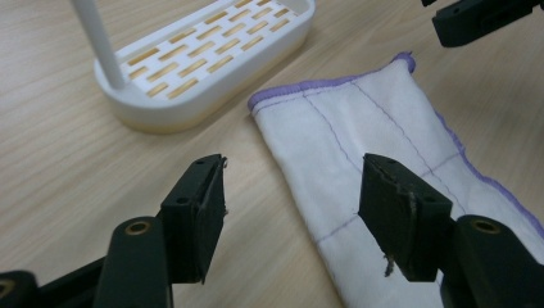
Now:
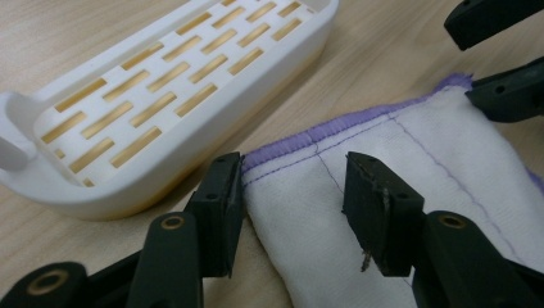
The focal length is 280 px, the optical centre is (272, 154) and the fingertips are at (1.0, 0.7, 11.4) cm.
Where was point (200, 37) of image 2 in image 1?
[221, 27]
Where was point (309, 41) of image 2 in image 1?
[295, 32]
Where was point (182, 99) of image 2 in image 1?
[211, 63]
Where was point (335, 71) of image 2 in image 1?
[313, 55]
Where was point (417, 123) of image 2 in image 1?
[371, 87]
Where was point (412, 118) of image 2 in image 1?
[368, 84]
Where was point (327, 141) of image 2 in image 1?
[310, 90]
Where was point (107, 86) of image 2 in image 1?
[160, 52]
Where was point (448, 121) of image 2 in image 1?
[393, 86]
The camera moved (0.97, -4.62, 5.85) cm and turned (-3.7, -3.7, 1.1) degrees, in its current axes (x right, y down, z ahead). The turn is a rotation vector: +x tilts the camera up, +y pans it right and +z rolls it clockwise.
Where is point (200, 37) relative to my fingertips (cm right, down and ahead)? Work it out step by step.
Match in image 1: (221, 27)
Lens distortion: small
With the camera's turn undone = (221, 27) rotated by (3.7, 3.7, -1.1) degrees = (236, 7)
Shift in x = 236 - 200 = 36 px
Pixels from centre = 236 - 272 = -36 px
Depth = (focal length * move right - pixels from centre * move ahead) / shift = (280 * 0.97 - (-36) * 5.85) / 36 = (271.6 - (-210.6)) / 36 = 482.2 / 36 = 13.4 cm
Right of the camera = (x - centre x) * depth / focal length = (200 - 272) * 13.4 / 280 = -3.4 cm
Down from the camera = (y - centre y) * depth / focal length = (37 - 154) * 13.4 / 280 = -5.6 cm
From the fingertips = (right, down, depth) - fingertips = (-3.4, -5.6, 13.4) - (1.0, 0.7, 11.4) = (-4.4, -6.3, 2.0) cm
Would closing now pinch that exact spot? no
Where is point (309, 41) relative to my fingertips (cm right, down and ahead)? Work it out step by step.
Match in image 1: (295, 32)
Lens distortion: small
With the camera's turn undone = (295, 32) rotated by (3.7, 3.7, -1.1) degrees = (312, 8)
Shift in y = 8 - 41 = -33 px
Pixels from centre = 8 - 154 = -146 px
Depth = (focal length * move down - pixels from centre * move ahead) / shift = (280 * (-4.62) - (-146) * 5.85) / (-33) = (-1293.6 - (-854.1)) / (-33) = -439.5 / (-33) = 13.3 cm
Right of the camera = (x - centre x) * depth / focal length = (309 - 272) * 13.3 / 280 = 1.8 cm
Down from the camera = (y - centre y) * depth / focal length = (41 - 154) * 13.3 / 280 = -5.4 cm
From the fingertips = (right, down, depth) - fingertips = (1.8, -5.4, 13.3) - (1.0, 0.7, 11.4) = (0.8, -6.1, 1.9) cm
Would closing now pinch that exact spot? no
